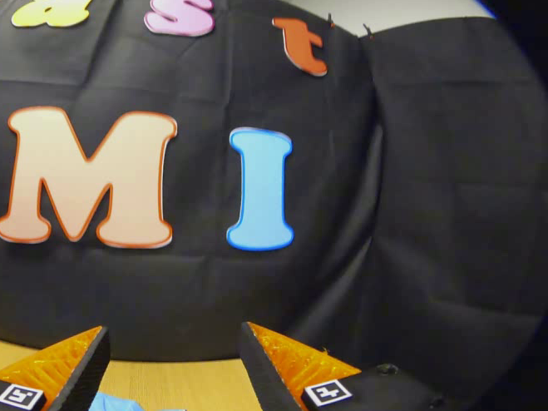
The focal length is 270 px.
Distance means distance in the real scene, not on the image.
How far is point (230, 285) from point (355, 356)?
0.55 metres

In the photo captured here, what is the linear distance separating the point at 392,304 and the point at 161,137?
824mm

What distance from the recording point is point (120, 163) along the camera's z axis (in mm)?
458

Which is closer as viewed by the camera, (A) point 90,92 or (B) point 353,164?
(A) point 90,92

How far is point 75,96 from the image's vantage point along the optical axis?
15.92 inches

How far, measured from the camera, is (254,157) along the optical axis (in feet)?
2.09

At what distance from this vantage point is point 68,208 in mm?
388

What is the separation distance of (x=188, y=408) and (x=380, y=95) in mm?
1346

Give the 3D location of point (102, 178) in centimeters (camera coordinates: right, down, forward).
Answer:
(-32.4, -6.3, 43.3)

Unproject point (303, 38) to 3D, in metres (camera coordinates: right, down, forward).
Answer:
(0.191, -0.725, 0.868)

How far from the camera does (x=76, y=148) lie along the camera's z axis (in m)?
0.41

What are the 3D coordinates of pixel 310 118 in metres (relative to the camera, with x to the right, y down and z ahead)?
(0.127, -0.291, 0.775)

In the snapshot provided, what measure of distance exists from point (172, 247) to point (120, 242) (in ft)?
0.35

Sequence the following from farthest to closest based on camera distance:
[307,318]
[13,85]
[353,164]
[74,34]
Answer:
[353,164] > [307,318] > [74,34] > [13,85]

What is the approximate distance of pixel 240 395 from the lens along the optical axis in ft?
1.41

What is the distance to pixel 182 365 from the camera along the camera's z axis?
503mm

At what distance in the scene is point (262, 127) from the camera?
67.1cm

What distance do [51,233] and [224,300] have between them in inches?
16.17

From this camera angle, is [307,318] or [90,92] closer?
[90,92]

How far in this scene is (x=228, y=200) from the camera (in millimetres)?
586

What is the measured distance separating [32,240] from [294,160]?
65.8 cm

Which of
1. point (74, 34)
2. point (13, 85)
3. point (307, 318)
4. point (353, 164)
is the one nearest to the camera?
point (13, 85)

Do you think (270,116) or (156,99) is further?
(270,116)
